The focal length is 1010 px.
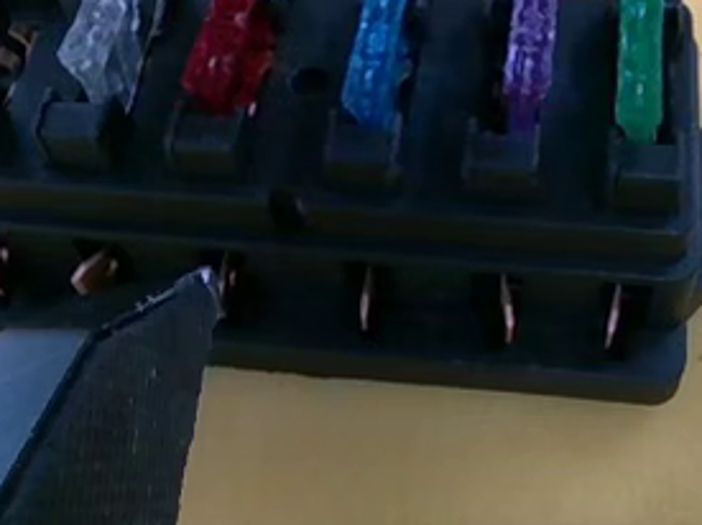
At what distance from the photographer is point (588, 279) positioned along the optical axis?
118 mm

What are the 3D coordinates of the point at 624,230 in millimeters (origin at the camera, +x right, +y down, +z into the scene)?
(31, -4, 112)

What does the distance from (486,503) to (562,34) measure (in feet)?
0.198

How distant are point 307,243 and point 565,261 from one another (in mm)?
31

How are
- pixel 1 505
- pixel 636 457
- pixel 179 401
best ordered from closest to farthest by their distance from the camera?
pixel 1 505
pixel 179 401
pixel 636 457

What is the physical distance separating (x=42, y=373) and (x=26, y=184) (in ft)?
0.166

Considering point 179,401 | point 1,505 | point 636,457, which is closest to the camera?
point 1,505

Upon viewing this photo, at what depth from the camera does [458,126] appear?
0.120 metres

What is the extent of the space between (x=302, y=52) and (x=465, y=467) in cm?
5.7

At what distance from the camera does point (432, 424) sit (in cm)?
13.2

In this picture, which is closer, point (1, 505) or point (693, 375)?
point (1, 505)

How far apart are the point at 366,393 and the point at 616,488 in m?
0.035

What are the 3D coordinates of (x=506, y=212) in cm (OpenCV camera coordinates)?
(1.8, -0.6, 11.4)

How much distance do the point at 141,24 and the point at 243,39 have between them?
1.2 cm

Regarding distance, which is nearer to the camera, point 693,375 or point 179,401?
point 179,401

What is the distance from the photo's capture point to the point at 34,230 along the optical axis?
12.6 cm

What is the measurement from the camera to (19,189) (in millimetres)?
121

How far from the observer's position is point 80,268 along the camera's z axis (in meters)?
0.131

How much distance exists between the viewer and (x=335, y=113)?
0.117 m

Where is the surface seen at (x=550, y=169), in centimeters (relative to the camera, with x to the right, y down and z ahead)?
(2.4, -1.1, 11.6)

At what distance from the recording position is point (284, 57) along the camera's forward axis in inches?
4.90

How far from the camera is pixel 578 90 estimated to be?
0.121 meters
